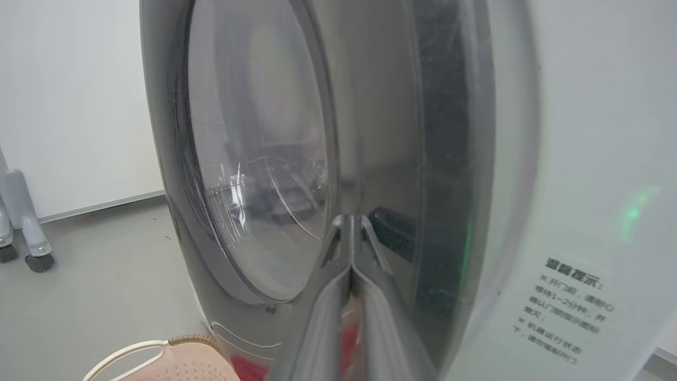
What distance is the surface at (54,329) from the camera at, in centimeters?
About 54.5 cm from the camera.
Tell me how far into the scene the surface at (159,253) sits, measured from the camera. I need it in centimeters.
82.9 cm.
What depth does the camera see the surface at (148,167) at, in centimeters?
Roughly 98.9 cm.
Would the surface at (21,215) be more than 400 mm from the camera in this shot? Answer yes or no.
Yes
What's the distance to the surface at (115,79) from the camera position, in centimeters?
It's 86.8 cm away.
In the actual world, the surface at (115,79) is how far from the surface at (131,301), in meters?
Roughly 0.652 m.
